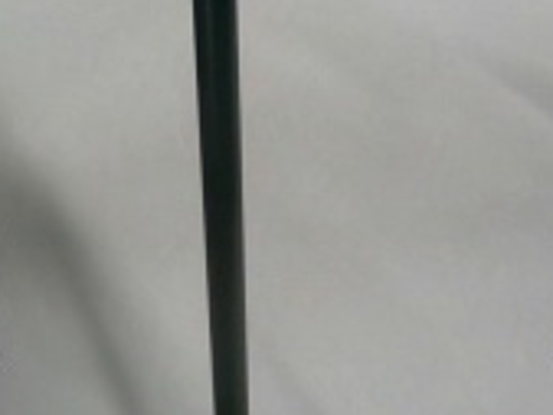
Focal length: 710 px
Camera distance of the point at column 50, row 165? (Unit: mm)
approximately 270 millimetres
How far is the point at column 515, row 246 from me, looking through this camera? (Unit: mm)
approximately 217 millimetres
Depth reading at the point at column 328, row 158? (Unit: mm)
approximately 250 millimetres
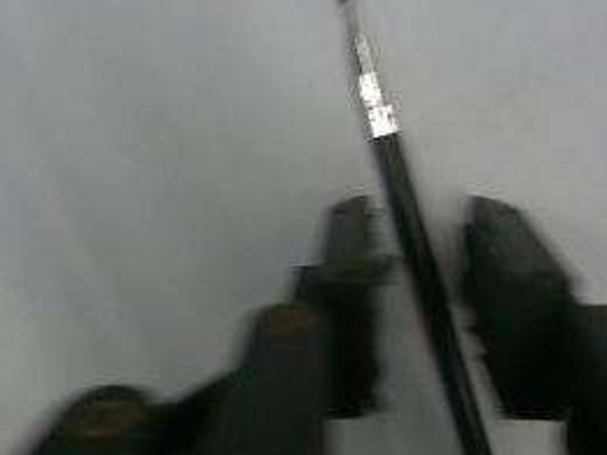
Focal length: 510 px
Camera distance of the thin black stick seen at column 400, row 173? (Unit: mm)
approximately 107 millimetres
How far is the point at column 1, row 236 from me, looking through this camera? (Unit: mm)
approximately 120 millimetres
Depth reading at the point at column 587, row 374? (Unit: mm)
approximately 61 millimetres
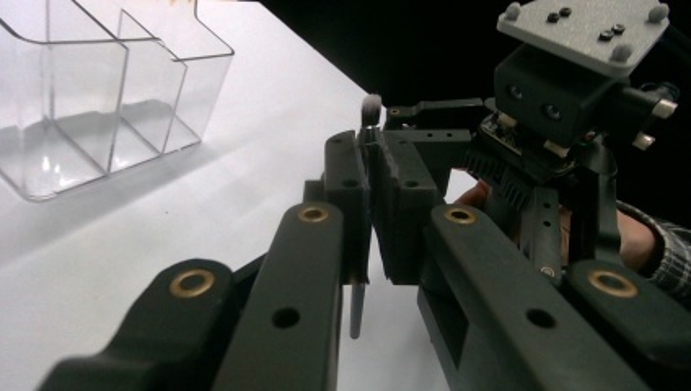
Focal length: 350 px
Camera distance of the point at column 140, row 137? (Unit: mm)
approximately 227 millimetres
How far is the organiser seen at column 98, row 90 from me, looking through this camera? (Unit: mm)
approximately 174 millimetres
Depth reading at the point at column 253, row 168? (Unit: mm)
approximately 305 millimetres
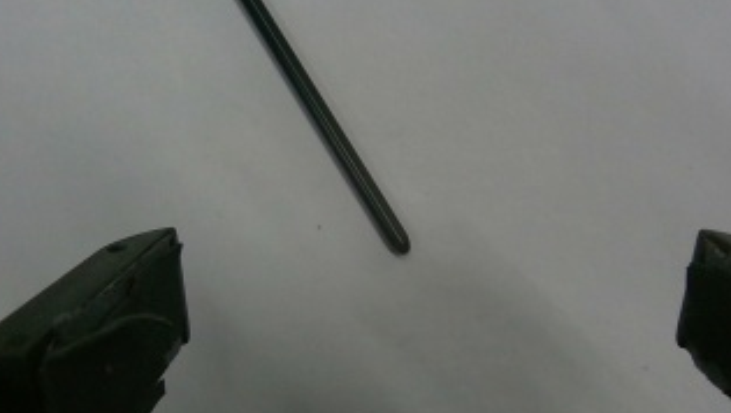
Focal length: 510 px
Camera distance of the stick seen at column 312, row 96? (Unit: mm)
approximately 151 millimetres
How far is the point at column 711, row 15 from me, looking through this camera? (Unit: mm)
approximately 156 millimetres
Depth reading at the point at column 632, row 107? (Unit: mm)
approximately 151 millimetres
